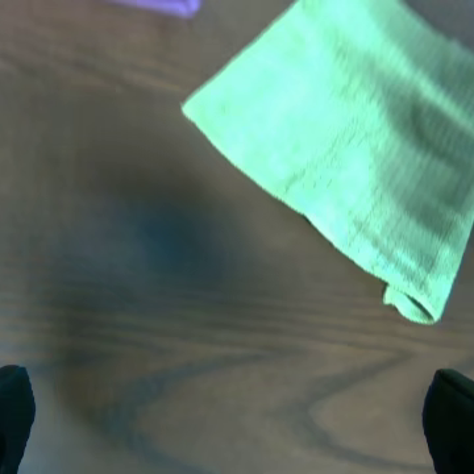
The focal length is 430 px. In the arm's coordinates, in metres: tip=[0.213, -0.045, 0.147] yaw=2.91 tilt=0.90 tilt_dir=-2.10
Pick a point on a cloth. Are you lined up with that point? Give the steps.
Cloth: pixel (348, 111)
Where the gripper would land, going straight down: (122, 402)
Offset right in the picture: about 0.166 m
Offset up in the picture: about 0.235 m
Picture right, in the arm's axes = (cos(yaw), sin(yaw)) = (cos(2.91), sin(2.91)) = (-0.973, 0.230)
Picture up, in the arm's axes = (-sin(yaw), cos(yaw)) = (-0.230, -0.973)
Move = offset right * picture right + offset up * picture up = 0.166 * (-0.973, 0.230) + 0.235 * (-0.230, -0.973) = (-0.216, -0.190) m
Target = tip + move = (0.213, -0.045) + (-0.216, -0.190) = (-0.003, -0.235) m
Distance to move = sqrt((-0.216)^2 + (-0.190)^2) = 0.288 m
Lined up (within 0.02 m)? 0.288 >= 0.02, so no
